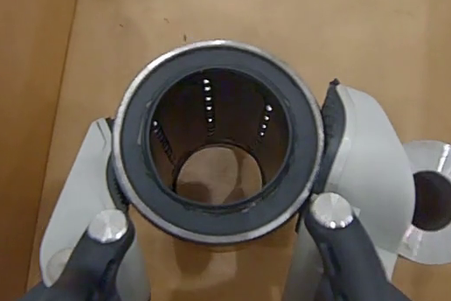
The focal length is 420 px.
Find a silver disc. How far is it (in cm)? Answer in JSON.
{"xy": [448, 224], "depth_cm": 12.6}
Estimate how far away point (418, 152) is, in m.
0.130
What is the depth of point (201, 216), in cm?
10.0
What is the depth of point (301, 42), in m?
0.186
